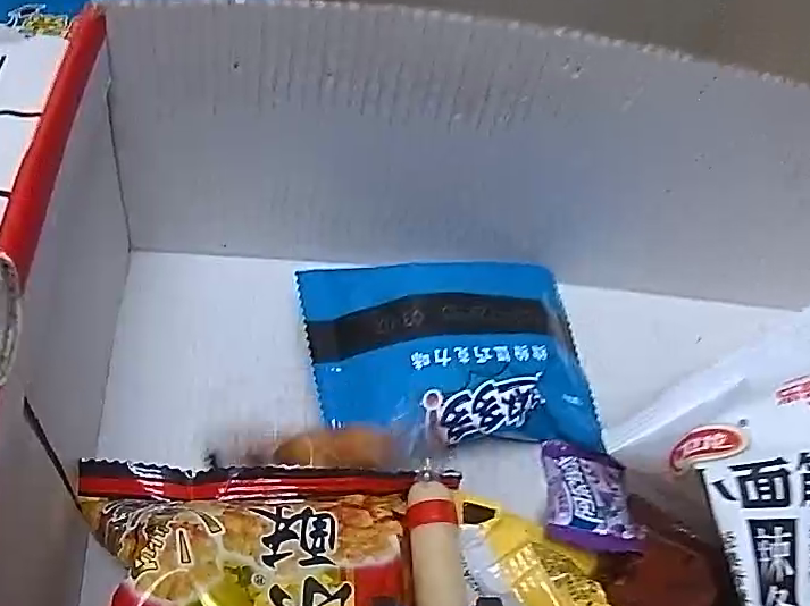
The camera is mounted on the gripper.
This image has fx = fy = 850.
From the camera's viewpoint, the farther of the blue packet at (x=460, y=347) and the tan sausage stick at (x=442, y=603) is the blue packet.
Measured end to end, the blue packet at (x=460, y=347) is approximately three inches.
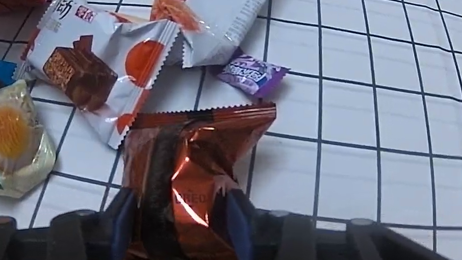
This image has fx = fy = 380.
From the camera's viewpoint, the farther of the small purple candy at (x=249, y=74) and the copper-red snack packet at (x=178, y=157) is the small purple candy.
